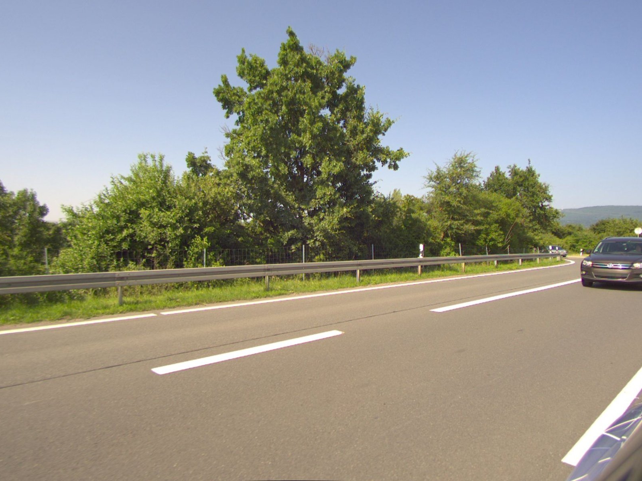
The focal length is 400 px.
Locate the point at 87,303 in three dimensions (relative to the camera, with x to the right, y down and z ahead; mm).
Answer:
(-5026, 1310, 8288)

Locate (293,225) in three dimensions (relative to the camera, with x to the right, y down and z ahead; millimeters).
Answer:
(-1129, -608, 16422)

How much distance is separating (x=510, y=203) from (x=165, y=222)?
25.5 meters

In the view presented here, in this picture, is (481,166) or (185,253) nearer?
(185,253)

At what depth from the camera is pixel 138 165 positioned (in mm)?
14175

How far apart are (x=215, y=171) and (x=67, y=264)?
514 cm

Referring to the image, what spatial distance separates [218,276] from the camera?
10.0 meters

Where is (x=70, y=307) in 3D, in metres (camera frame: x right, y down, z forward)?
(-5.21, 1.35, 7.98)

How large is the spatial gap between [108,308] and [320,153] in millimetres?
9001

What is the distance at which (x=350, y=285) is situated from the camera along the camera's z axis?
517 inches

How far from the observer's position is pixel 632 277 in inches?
505

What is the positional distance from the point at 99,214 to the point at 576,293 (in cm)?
1395

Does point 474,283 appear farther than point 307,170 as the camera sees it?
No

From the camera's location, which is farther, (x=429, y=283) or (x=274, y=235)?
(x=274, y=235)

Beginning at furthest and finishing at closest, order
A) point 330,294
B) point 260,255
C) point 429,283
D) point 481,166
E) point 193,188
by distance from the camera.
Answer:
point 481,166 > point 260,255 > point 429,283 > point 193,188 > point 330,294

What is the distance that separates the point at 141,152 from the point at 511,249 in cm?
2495

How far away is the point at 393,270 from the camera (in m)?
17.5

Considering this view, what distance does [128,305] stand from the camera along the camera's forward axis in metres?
8.29

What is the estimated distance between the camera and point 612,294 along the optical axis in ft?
37.4

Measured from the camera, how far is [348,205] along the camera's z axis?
1623 centimetres

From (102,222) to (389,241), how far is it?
13191 millimetres

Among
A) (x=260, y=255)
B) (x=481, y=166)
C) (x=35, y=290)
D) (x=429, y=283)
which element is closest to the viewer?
(x=35, y=290)

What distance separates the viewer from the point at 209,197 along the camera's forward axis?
13.3m
